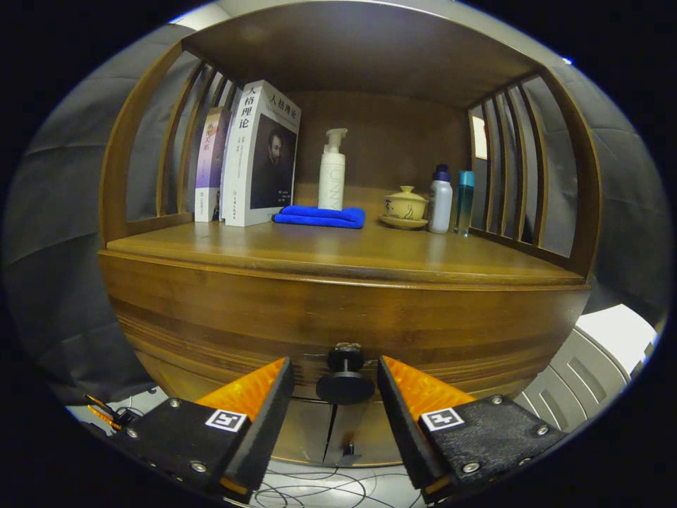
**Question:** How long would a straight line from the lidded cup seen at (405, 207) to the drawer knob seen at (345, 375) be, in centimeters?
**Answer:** Close to 31.3 cm.

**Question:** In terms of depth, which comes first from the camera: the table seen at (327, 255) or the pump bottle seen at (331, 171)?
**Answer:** The table, by the look of it.

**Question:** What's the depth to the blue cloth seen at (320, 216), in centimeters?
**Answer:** The camera is 34.3 cm from the blue cloth seen at (320, 216).

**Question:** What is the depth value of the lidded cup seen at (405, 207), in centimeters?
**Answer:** Estimated at 35.6 cm.

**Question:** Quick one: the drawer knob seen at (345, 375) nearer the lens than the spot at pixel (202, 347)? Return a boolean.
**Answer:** true

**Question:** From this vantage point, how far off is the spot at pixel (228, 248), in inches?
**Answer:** About 7.0 in.

